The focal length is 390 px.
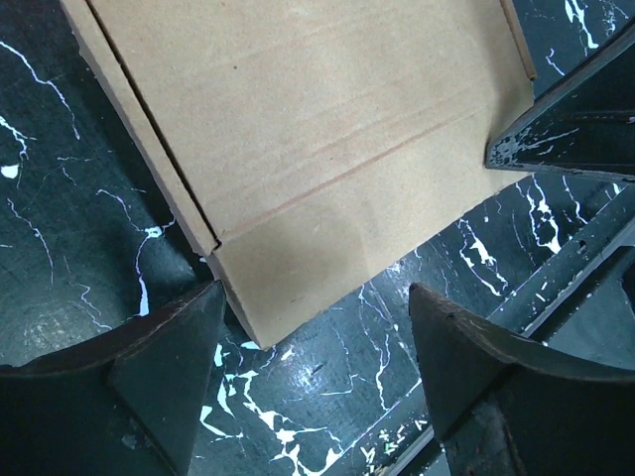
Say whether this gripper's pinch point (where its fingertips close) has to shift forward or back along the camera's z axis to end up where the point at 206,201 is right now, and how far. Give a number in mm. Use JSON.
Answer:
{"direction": "back", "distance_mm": 21}

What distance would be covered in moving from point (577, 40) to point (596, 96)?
182 mm

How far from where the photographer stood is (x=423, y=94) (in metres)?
0.166

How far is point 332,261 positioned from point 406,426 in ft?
0.471

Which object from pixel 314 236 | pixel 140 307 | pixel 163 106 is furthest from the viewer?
pixel 140 307

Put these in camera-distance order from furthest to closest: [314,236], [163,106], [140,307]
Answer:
[140,307]
[314,236]
[163,106]

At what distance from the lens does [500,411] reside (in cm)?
7.3

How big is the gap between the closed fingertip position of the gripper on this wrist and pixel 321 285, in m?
0.007

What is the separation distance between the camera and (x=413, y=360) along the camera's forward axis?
8.76 inches

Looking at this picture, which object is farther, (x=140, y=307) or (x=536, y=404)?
(x=140, y=307)

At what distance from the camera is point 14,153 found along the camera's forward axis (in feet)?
0.499

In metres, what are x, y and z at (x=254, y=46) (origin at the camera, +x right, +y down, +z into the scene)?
(-0.023, -0.069, 0.136)

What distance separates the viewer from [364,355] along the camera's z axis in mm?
210

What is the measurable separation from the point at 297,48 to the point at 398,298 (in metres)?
0.140

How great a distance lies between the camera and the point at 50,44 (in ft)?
0.517

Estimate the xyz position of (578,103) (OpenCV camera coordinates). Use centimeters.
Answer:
(10.7, -5.7, 15.7)

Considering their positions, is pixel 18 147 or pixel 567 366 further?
pixel 18 147

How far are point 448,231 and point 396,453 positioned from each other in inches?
5.49

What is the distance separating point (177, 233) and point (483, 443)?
14.5 centimetres

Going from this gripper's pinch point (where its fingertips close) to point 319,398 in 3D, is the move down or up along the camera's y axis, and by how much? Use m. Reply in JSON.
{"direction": "down", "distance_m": 0.062}

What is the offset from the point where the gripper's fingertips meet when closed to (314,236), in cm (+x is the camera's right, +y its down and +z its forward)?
(0.0, -2.1, -0.1)

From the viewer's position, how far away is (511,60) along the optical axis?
0.189m

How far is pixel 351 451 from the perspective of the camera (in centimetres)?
22.2

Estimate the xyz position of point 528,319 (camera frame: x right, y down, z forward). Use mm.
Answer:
(154, 58, 282)

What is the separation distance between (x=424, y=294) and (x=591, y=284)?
9.20 inches

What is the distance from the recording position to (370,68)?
15.5cm
